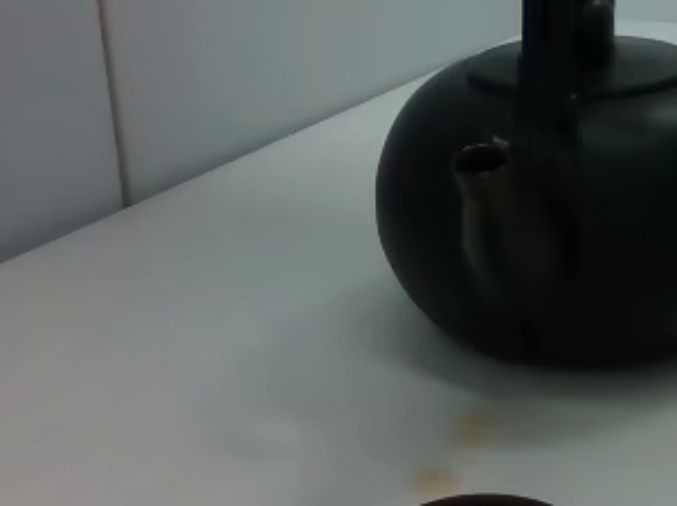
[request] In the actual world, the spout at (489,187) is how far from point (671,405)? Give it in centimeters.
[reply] 9.0 centimeters
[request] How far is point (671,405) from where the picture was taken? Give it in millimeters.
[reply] 397 millimeters
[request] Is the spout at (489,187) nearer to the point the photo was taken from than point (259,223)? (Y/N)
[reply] Y
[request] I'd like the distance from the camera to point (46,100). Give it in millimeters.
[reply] 557 millimeters
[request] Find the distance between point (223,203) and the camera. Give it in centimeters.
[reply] 59.6 centimeters
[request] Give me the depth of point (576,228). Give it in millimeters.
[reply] 372 millimeters
